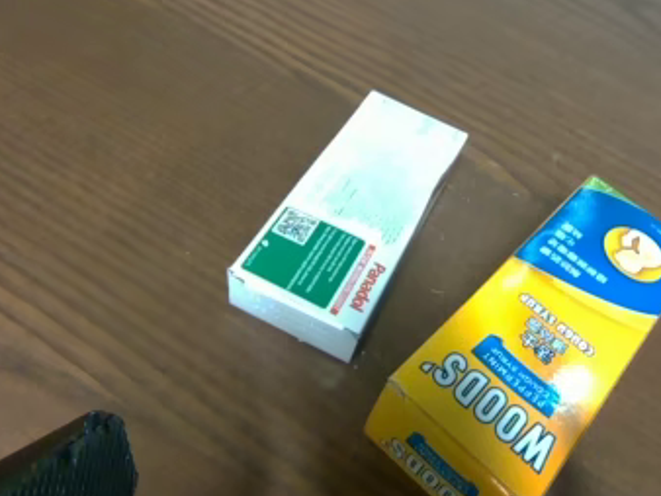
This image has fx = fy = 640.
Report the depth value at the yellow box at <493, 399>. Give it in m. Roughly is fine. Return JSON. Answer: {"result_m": 0.20}
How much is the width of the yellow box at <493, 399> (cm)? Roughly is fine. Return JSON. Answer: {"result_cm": 5}
